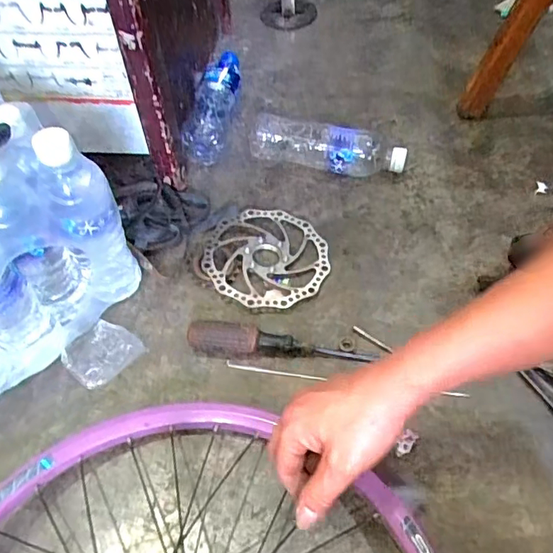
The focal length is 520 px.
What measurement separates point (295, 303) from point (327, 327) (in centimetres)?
4.6

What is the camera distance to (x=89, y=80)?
0.64 metres

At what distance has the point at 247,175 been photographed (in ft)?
2.43

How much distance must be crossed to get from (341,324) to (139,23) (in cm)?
37.9

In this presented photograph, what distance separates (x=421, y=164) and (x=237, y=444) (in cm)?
46.7

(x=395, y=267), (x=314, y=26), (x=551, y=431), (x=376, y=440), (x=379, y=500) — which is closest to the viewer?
(x=376, y=440)

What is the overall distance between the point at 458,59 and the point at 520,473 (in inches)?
26.72

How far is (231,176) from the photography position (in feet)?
2.42

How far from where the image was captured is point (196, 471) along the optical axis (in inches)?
19.47

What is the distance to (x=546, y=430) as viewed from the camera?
0.50 m

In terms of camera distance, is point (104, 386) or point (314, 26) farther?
point (314, 26)

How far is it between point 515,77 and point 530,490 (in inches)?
24.23

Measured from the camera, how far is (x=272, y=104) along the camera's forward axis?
2.712ft

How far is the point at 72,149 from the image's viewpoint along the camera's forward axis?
1.559ft

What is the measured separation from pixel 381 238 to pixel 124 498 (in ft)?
1.37

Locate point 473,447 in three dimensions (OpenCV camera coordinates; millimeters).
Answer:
(190, 165, 502)

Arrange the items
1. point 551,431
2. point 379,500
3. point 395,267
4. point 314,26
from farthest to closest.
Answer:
point 314,26 > point 395,267 > point 551,431 > point 379,500

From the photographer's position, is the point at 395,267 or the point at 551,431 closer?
the point at 551,431

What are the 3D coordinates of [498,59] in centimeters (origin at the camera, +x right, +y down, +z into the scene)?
(30.2, -29.6, 70.9)

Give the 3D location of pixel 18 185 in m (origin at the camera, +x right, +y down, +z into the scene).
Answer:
(-0.231, -0.081, 0.464)

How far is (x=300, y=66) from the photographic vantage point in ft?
2.84

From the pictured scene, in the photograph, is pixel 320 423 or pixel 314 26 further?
pixel 314 26

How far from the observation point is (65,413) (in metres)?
0.53
